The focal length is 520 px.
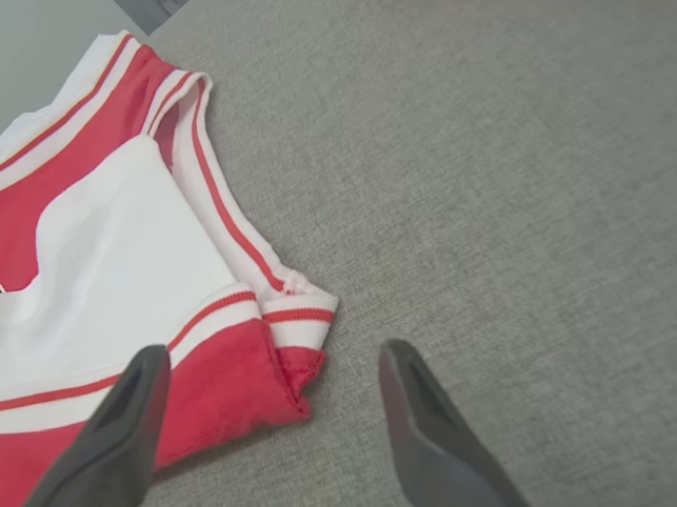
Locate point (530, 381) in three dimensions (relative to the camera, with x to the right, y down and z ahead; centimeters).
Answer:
(4.2, 2.9, 12.1)

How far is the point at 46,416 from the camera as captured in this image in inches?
6.46

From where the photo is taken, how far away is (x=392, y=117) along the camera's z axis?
0.568 feet

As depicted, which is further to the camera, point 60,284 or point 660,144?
point 60,284

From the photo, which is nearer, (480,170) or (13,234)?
(480,170)

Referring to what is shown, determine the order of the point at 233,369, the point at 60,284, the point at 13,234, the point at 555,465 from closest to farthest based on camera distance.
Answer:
the point at 555,465 → the point at 233,369 → the point at 60,284 → the point at 13,234

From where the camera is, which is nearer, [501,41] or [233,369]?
[233,369]

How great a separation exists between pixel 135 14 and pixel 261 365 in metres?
0.558

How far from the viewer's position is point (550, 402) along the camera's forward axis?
118 mm

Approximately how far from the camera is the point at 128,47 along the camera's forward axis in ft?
0.877

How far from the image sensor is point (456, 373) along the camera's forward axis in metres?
0.129

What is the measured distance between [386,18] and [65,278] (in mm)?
164

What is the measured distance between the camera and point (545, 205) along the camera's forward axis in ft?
0.448

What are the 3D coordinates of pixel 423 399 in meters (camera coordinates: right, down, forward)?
(0.014, 0.024, 0.086)

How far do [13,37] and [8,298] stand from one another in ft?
1.527

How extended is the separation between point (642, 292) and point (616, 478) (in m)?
0.039

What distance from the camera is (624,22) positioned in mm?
147

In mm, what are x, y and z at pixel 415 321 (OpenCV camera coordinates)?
(20, 18, 139)

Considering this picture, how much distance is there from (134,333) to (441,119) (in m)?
0.122

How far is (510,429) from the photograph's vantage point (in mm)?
119

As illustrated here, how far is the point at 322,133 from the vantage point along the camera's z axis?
185 mm

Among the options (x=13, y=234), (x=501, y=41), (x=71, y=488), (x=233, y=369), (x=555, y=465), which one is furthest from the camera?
(x=13, y=234)

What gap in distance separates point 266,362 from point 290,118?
0.103 m
